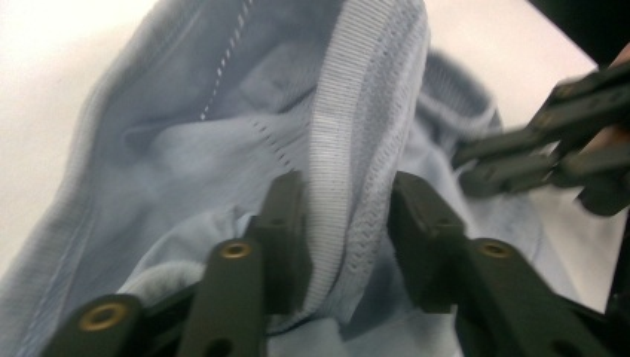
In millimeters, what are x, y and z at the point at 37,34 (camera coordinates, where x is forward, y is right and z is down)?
(152, -131, -68)

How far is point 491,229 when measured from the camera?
0.206 meters

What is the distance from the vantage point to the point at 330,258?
90 mm

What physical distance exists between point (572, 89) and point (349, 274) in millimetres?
160

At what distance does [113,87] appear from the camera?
10.4cm

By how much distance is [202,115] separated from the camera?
0.149 m

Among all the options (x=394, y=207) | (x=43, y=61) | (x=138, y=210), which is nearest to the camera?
(x=394, y=207)

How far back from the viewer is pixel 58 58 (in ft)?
0.493

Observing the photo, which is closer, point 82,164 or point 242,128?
point 82,164

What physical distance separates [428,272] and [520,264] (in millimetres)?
18

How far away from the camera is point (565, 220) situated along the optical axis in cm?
24.9

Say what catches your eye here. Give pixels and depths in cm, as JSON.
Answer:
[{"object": "garment", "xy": [349, 134], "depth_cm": 9.6}]

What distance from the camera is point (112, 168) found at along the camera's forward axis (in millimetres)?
117

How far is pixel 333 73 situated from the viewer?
98 millimetres

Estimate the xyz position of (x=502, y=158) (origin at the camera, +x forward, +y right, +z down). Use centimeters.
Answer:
(16.2, 9.5, -1.0)

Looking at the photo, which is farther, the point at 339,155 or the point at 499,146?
the point at 499,146

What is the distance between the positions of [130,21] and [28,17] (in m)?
0.042

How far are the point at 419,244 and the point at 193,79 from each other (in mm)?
108
